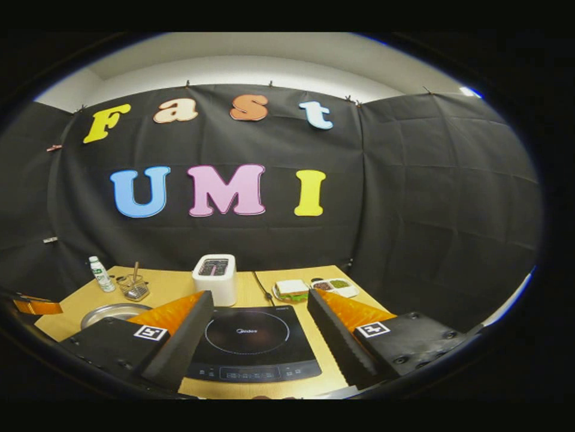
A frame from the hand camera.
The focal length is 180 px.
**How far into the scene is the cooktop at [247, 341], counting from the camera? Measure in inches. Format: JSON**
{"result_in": 12.1}

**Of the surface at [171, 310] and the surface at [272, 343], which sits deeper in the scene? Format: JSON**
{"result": "surface at [272, 343]"}

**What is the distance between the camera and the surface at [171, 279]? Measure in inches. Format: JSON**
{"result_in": 25.0}

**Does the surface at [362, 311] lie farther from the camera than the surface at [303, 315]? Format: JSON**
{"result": false}

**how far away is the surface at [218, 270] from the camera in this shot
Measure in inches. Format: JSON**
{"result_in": 20.1}

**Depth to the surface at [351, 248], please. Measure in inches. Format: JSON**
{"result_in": 41.7}

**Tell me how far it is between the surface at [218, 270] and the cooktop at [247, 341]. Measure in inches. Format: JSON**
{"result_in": 10.9}

